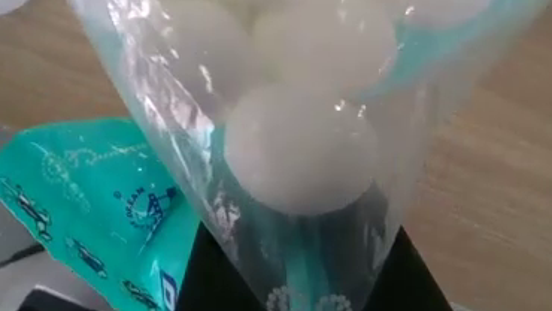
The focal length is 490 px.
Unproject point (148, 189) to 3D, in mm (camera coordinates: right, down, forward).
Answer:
(-29, 8, 109)

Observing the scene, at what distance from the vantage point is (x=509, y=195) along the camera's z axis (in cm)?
39.3

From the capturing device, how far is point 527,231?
1.304 ft

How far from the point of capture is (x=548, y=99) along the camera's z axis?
0.382 m

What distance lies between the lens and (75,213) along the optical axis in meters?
0.106

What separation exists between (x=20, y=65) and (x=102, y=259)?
31.8cm

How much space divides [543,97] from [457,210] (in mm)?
106

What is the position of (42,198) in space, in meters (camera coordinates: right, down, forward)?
(-0.051, 0.009, 0.104)

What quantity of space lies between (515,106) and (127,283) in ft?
1.147

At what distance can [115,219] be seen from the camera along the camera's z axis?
108 mm

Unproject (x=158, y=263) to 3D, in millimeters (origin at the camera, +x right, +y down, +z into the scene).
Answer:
(-27, 25, 111)

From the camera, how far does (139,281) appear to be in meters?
0.115

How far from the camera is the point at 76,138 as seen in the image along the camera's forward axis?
0.105 meters

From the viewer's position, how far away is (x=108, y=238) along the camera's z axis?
0.109 metres

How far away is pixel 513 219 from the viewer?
1.298 feet
